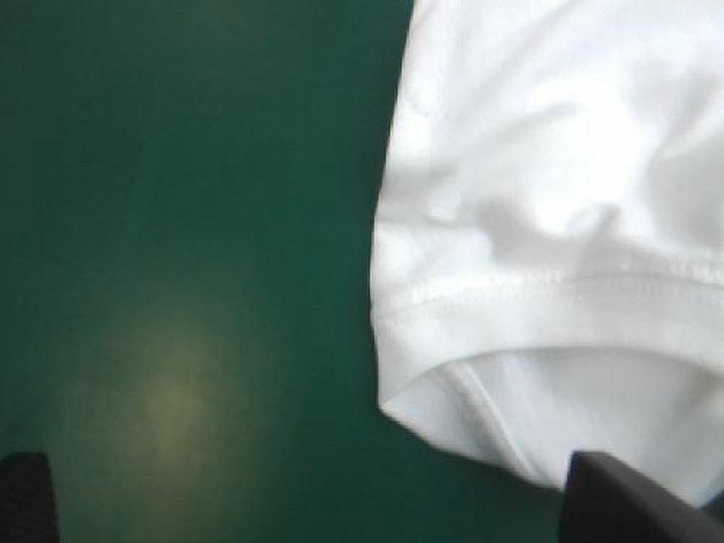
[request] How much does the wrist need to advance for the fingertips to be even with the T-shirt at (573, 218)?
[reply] About 107 mm, forward only.
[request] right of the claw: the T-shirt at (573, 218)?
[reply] Yes.
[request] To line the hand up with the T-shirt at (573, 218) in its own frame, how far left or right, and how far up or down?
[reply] It's 78 mm to the right and 23 mm up in the gripper's frame.
